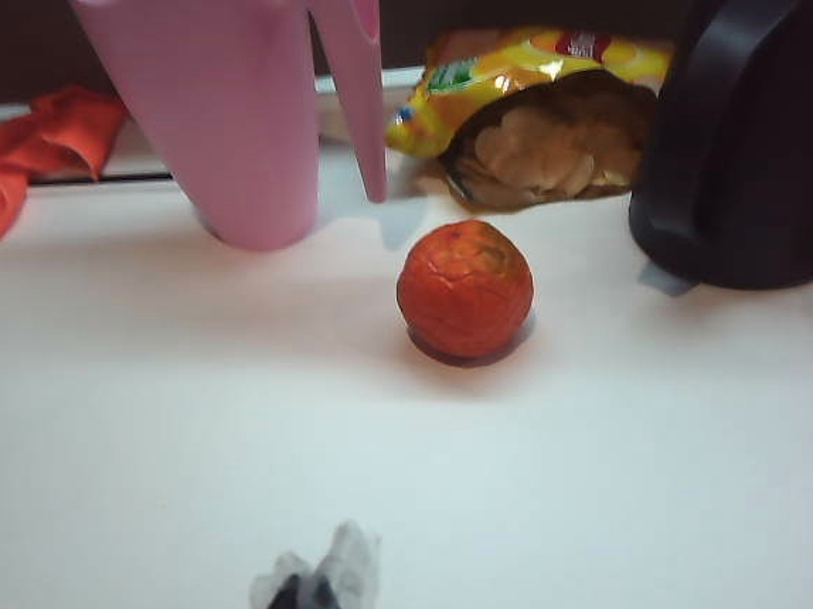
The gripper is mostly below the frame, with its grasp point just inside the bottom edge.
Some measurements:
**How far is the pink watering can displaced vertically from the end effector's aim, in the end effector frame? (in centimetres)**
Up 1.9 cm

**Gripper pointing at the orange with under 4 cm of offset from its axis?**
No

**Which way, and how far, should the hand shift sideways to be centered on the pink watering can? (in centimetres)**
Left 8.5 cm

